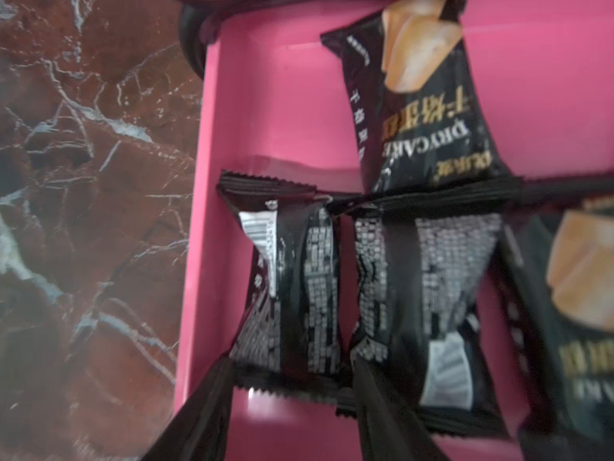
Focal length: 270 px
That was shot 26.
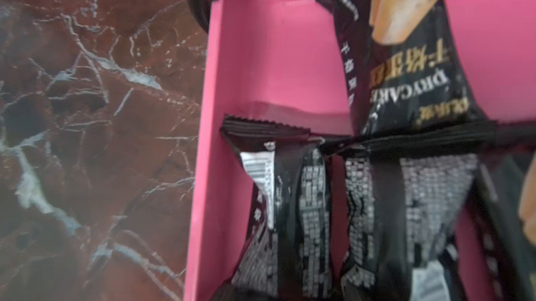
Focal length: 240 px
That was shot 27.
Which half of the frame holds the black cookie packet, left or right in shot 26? Right
